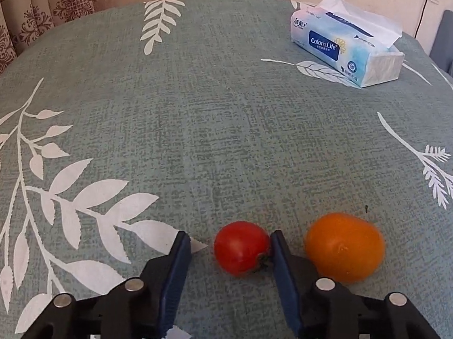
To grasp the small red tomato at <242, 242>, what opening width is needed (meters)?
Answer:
around 0.023 meters
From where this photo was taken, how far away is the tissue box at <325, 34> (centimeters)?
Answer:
around 23.3 centimeters
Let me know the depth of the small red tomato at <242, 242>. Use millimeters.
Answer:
around 110 millimeters
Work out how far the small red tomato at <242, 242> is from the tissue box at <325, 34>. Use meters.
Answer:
around 0.248 meters
